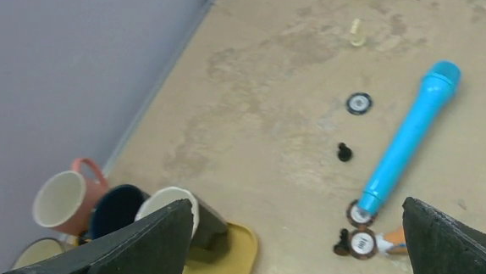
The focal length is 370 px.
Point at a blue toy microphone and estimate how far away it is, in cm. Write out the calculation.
Location: (439, 81)
Endpoints: (350, 223), (453, 63)
Apparent span = sqrt((453 - 350)^2 + (223 - 63)^2) = 190 px
Physical span: about 25.2 cm
Depth = focal length * physical span / apparent span = 370 * 25.2 / 190 = 49.1 cm
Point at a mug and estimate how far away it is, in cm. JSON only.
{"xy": [70, 193], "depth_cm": 52.0}
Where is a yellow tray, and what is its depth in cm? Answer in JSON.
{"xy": [218, 270], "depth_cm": 49.6}
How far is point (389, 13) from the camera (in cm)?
62.0
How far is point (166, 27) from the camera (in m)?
0.761
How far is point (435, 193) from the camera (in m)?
0.461
